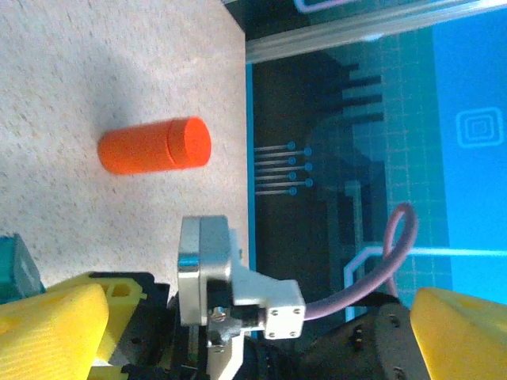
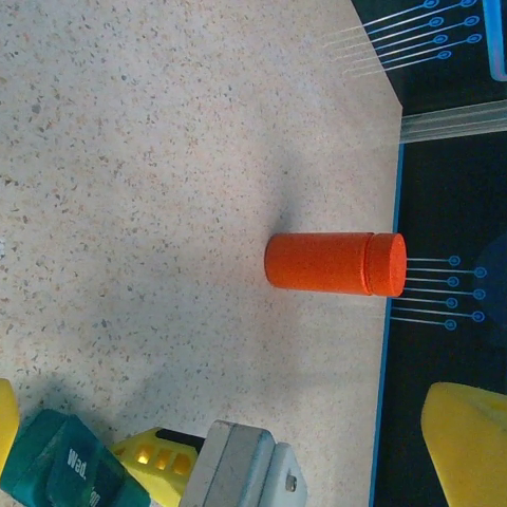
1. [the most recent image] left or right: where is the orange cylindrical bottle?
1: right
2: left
1
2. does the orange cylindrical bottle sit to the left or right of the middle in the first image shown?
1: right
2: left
2
